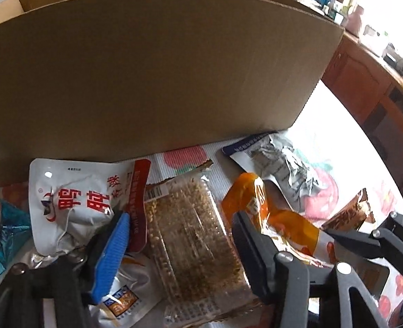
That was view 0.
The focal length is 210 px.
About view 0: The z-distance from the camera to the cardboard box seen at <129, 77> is 9.7 centimetres.
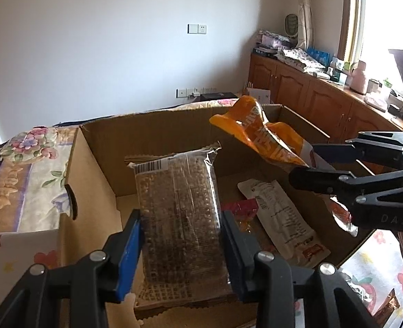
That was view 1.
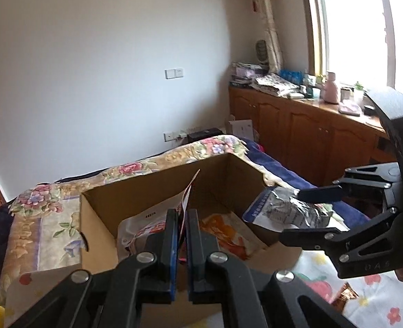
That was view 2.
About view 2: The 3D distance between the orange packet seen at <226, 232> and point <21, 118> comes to 189.4 centimetres.
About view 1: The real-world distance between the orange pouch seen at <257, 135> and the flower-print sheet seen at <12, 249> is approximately 33.9 centimetres.
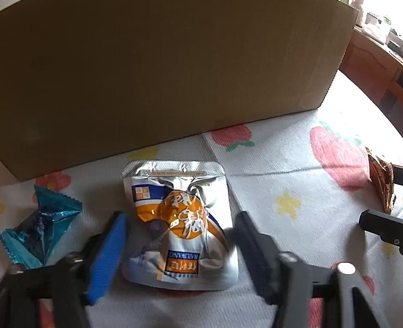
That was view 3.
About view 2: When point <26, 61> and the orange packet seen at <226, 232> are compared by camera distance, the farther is point <26, 61>.
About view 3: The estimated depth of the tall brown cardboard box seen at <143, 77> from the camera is 10.6 centimetres.
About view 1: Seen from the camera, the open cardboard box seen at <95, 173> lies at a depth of 22.9 centimetres.
